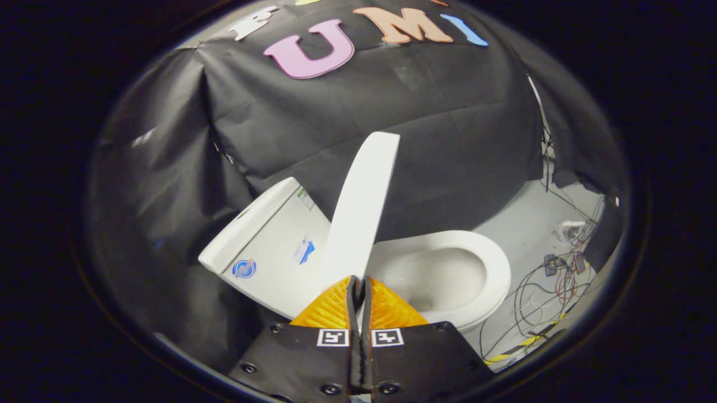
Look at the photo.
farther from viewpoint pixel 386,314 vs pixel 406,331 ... Pixel 386,314
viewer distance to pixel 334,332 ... 63 mm
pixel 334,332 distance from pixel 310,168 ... 523 mm
